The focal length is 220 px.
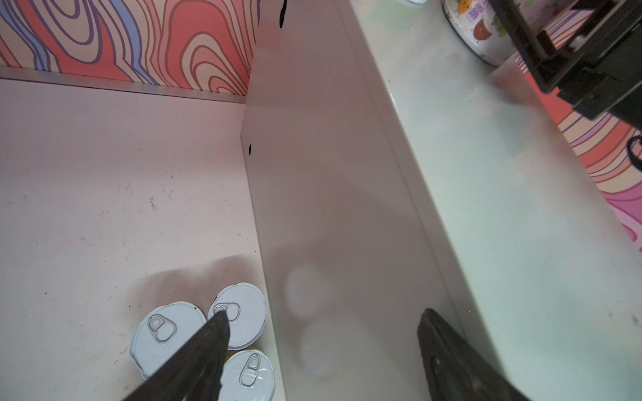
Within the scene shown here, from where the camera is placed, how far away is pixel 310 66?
17.5cm

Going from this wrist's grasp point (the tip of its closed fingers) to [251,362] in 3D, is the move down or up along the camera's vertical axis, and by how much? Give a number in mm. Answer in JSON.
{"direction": "down", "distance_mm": 144}

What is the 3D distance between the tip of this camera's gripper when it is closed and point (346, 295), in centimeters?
6.5

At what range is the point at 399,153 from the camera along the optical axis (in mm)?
106

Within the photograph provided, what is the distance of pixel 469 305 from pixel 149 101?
540 mm

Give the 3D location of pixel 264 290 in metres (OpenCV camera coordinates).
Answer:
(-0.097, 0.147, 0.375)

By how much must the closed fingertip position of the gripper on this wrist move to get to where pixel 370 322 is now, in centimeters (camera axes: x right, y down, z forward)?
(2.9, 1.9, 3.9)

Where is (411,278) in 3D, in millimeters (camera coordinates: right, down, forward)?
(41, 36, 105)

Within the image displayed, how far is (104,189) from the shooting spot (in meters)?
0.34

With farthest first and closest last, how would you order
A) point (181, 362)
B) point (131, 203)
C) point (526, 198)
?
point (131, 203)
point (526, 198)
point (181, 362)

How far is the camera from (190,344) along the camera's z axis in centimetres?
7.4

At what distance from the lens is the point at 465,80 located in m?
0.15

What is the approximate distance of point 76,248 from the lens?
0.983ft

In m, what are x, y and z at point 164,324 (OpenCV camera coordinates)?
(-0.186, 0.139, 0.261)

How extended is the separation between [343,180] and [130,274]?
1.134 ft

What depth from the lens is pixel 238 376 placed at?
27.3 cm

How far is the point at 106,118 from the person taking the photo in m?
0.37

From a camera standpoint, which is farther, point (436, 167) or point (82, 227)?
point (82, 227)

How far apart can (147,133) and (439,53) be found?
1.491 feet

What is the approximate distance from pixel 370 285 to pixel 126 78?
0.56m

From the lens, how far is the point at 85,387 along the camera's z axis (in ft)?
0.85

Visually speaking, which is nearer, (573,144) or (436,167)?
(436,167)

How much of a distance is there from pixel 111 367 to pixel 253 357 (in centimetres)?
17.0

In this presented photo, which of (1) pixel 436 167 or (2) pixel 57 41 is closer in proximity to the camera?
(1) pixel 436 167

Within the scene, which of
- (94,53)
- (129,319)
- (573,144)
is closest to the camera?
(129,319)

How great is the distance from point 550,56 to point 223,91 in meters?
0.53

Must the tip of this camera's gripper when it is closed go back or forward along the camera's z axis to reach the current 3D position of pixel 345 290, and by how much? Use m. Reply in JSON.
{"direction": "forward", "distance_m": 0.062}
